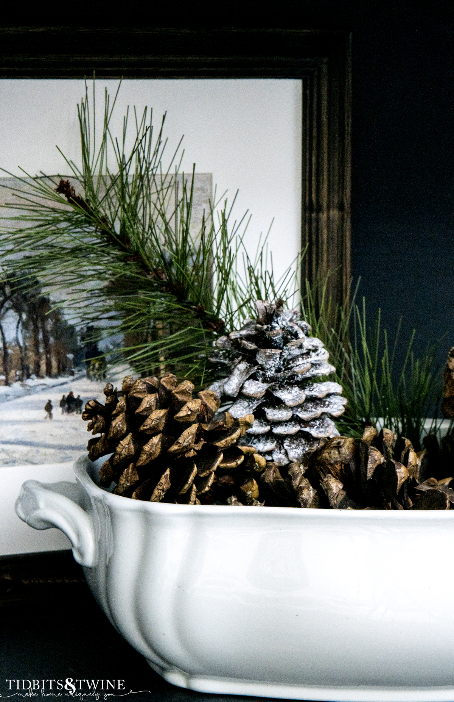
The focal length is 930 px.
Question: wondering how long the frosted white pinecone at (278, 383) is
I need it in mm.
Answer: Based on the photo, the length of the frosted white pinecone at (278, 383) is estimated at 83 millimeters.

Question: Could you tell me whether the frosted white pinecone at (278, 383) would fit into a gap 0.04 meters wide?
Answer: no

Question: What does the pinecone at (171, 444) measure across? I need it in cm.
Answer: The span of the pinecone at (171, 444) from edge to edge is 5.7 centimeters.

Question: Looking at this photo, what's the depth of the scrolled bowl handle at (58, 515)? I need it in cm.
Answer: The z-distance from the camera to the scrolled bowl handle at (58, 515) is 43.7 centimeters.

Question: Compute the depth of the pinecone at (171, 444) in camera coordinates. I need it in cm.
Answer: The depth of the pinecone at (171, 444) is 42.2 centimeters.

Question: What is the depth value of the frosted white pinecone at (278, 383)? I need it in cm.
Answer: The camera sees the frosted white pinecone at (278, 383) at a depth of 48.0 centimeters.

